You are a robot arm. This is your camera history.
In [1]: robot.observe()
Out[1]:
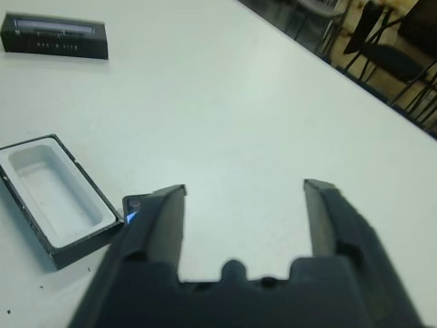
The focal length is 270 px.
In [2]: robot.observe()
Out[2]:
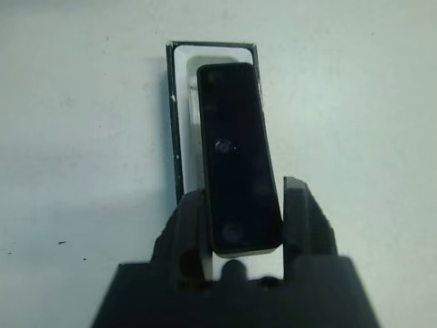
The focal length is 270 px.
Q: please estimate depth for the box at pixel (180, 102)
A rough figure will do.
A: 145 mm.
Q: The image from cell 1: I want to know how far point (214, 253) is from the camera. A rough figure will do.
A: 215 mm.
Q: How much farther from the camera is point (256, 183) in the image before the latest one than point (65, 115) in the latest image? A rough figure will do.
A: 126 mm.
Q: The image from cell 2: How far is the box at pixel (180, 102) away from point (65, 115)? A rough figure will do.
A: 66 mm.
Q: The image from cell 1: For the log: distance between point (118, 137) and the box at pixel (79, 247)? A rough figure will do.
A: 133 mm.
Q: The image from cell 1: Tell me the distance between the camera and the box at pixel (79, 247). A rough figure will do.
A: 184 mm.
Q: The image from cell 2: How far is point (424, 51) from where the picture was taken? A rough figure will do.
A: 196 mm.
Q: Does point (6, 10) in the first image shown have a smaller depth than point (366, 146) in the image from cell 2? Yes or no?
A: No.
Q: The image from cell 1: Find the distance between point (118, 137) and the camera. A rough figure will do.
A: 287 mm.
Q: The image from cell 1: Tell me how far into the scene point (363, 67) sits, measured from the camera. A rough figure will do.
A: 2203 mm.
